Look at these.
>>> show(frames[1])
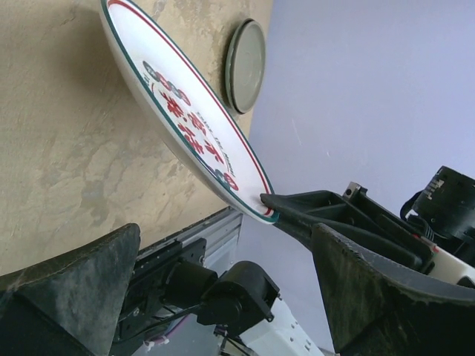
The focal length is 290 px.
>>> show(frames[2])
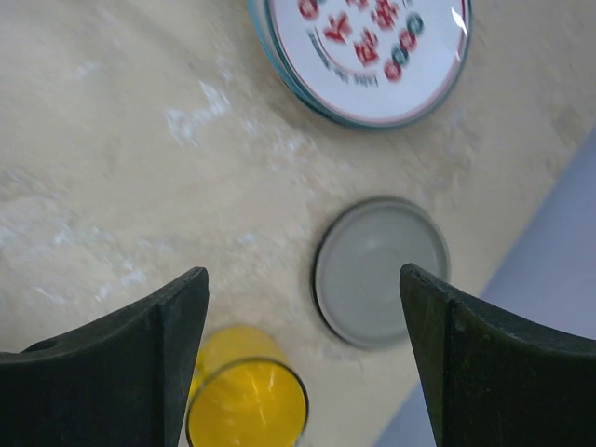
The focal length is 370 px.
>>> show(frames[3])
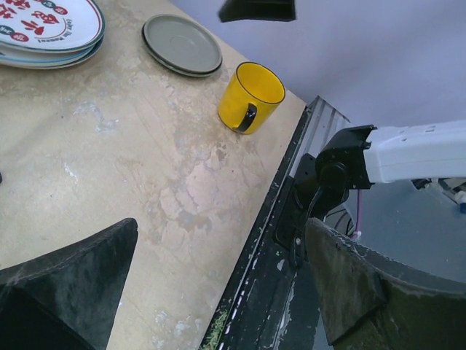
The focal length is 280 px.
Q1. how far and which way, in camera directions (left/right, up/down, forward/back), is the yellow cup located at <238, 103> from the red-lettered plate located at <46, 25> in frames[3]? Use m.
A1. 0.265 m to the right / 0.095 m down / 0.052 m forward

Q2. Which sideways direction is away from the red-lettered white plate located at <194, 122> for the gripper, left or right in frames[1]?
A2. right

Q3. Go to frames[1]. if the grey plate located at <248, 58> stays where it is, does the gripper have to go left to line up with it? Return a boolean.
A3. false

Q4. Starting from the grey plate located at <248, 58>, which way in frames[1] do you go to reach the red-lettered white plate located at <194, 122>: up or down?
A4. down

